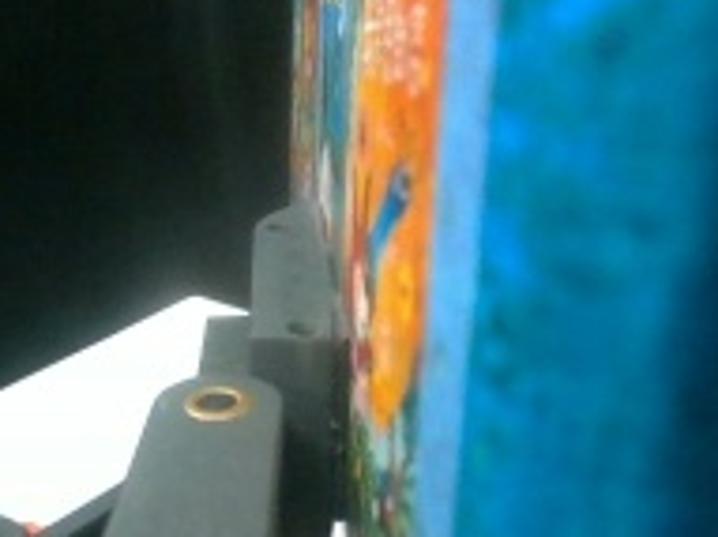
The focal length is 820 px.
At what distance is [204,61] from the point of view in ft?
5.04

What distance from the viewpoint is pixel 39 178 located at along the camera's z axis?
4.540ft

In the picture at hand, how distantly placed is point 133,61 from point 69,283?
0.44m

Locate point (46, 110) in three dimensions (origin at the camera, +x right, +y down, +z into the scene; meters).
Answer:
(-0.549, -0.277, 1.373)

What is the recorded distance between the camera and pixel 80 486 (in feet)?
1.58

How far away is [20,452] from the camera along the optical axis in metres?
0.51

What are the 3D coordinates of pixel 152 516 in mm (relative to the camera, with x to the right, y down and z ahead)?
(-18, 21, 69)

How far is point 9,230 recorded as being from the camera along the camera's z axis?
4.436 feet

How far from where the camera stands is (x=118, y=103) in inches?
58.78

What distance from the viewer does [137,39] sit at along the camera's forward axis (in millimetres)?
1499

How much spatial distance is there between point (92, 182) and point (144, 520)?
1.50 m

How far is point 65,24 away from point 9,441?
3.439 ft

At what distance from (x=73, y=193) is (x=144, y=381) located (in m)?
0.96

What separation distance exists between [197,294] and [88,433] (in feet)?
4.03

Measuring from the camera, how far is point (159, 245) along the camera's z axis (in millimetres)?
1636

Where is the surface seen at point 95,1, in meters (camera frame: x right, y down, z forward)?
(-0.478, -0.485, 1.415)

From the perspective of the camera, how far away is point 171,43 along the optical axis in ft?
5.12
